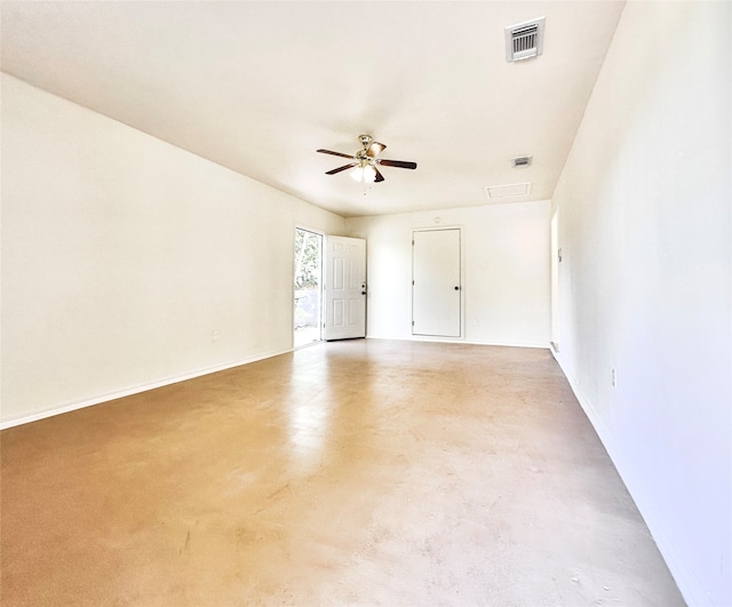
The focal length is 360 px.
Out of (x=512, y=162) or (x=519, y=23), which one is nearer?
(x=519, y=23)

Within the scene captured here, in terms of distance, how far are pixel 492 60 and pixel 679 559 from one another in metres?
2.64

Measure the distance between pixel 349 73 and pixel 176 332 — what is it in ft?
9.70

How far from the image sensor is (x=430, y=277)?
6594mm

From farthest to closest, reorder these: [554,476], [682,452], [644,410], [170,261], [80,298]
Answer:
[170,261] > [80,298] > [554,476] > [644,410] > [682,452]

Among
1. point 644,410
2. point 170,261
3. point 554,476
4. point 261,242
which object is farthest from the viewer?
point 261,242

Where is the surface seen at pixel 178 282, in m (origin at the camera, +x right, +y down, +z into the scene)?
(-1.98, -0.22, 3.76)

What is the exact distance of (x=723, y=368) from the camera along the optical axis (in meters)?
0.94

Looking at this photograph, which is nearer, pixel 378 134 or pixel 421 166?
pixel 378 134

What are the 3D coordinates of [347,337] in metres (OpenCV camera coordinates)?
(-0.36, 0.66, 6.80)

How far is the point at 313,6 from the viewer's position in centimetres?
184

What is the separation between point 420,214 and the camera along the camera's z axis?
21.9ft

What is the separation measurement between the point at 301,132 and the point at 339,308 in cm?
373

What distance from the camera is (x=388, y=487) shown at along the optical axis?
1754 mm

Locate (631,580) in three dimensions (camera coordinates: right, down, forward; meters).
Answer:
(0.88, 0.91, 1.18)

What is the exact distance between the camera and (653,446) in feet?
4.68

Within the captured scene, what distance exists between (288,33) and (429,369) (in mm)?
3457

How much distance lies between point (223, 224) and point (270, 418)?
8.70 ft

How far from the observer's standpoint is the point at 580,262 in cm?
295

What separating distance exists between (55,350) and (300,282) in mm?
6293

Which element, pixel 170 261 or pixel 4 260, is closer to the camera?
pixel 4 260

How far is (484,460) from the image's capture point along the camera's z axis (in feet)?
6.66

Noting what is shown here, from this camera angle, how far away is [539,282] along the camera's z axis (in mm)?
5852
